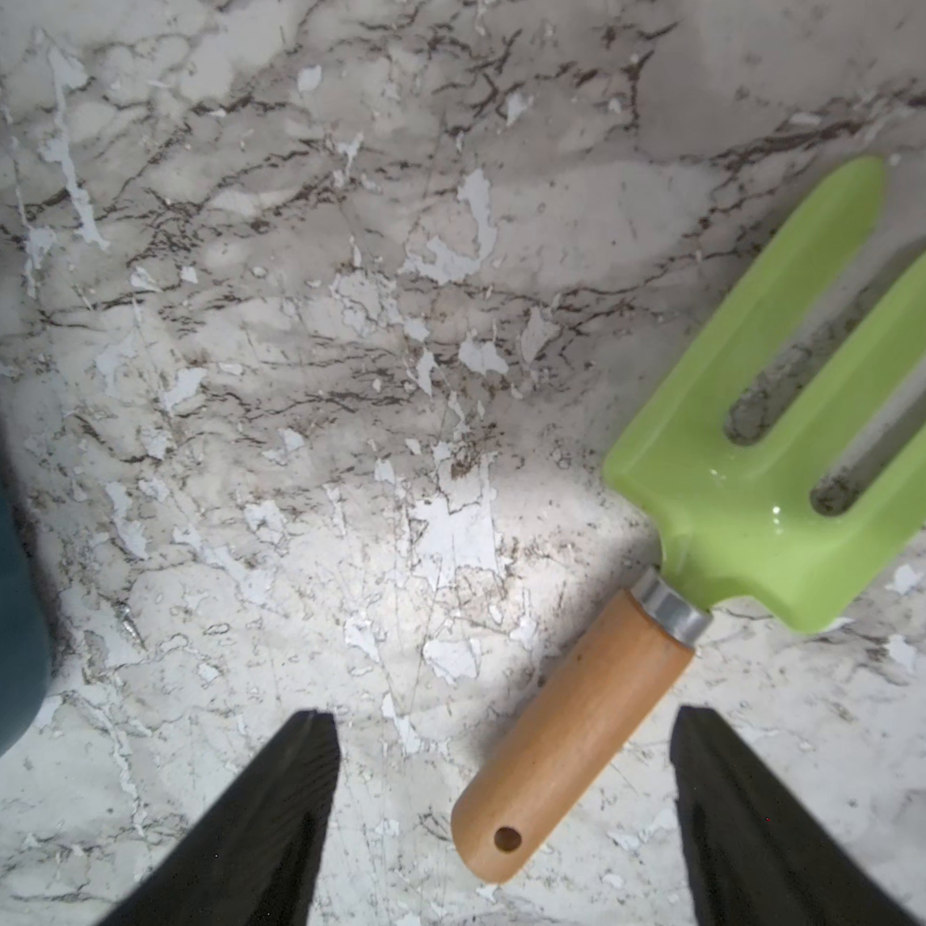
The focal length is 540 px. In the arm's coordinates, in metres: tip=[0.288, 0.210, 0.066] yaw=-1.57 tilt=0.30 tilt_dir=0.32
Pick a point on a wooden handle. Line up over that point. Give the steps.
Wooden handle: at (626, 661)
Spot straight below the gripper: (510, 594)
Offset right in the image ≈ 0.029 m
Offset up in the image ≈ -0.005 m
Image right, in the arm's axes = (cos(yaw), sin(yaw)) = (cos(-1.57), sin(-1.57)) = (0.001, -1.000)
Image up, in the arm's axes = (-sin(yaw), cos(yaw)) = (1.000, 0.001)
Move = offset right * image right + offset up * image up = 0.029 * (0.001, -1.000) + (-0.005) * (1.000, 0.001) = (-0.005, -0.029) m
Goal = tip + move = (0.288, 0.210) + (-0.005, -0.029) = (0.283, 0.181) m
Distance to move = sqrt((-0.005)^2 + (-0.029)^2) = 0.029 m
Lined up before the move (within 0.02 m)? 0.029 >= 0.02, so no
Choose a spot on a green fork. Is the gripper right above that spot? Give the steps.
Green fork: at (751, 540)
Spot straight below the gripper: (510, 594)
Offset right in the image ≈ 0.059 m
Offset up in the image ≈ 0.021 m
Image right, in the arm's axes = (cos(yaw), sin(yaw)) = (cos(-1.57), sin(-1.57)) = (0.001, -1.000)
Image up, in the arm's axes = (-sin(yaw), cos(yaw)) = (1.000, 0.001)
Move = offset right * image right + offset up * image up = 0.059 * (0.001, -1.000) + 0.021 * (1.000, 0.001) = (0.021, -0.059) m
Goal = tip + move = (0.288, 0.210) + (0.021, -0.059) = (0.309, 0.151) m
Distance to move = sqrt(0.021^2 + (-0.059)^2) = 0.063 m
Lined up (within 0.02 m)? 0.063 >= 0.02, so no
